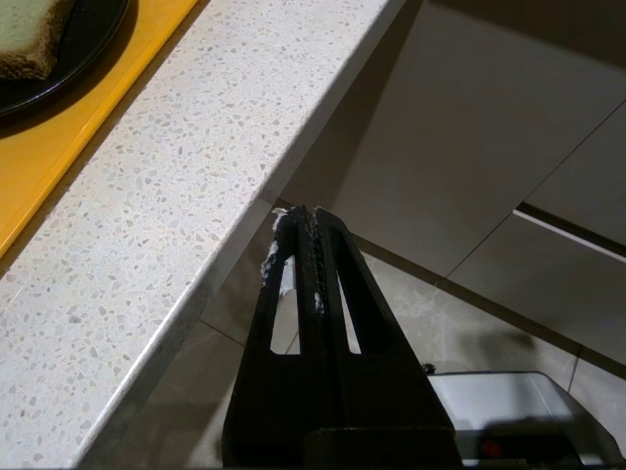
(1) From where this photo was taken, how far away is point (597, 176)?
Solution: 0.610 m
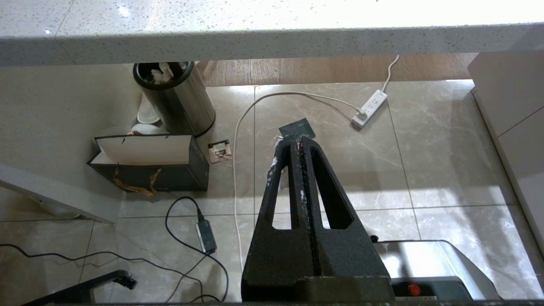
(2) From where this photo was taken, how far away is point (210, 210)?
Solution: 1.055 m
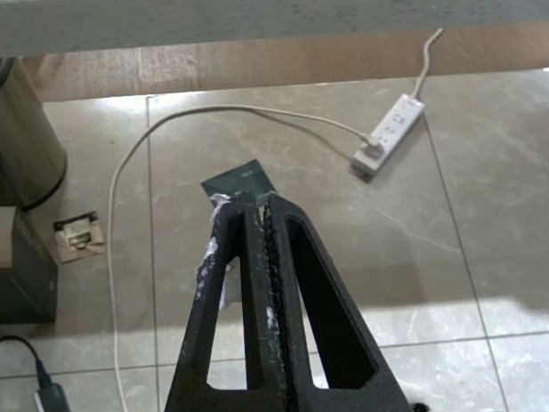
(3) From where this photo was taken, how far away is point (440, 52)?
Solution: 1.445 m
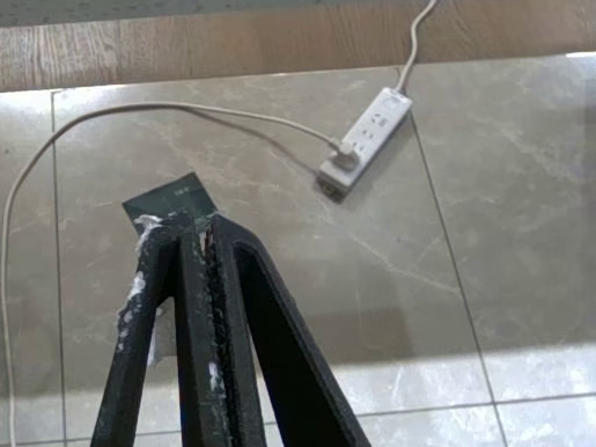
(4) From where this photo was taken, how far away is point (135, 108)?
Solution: 1.277 m
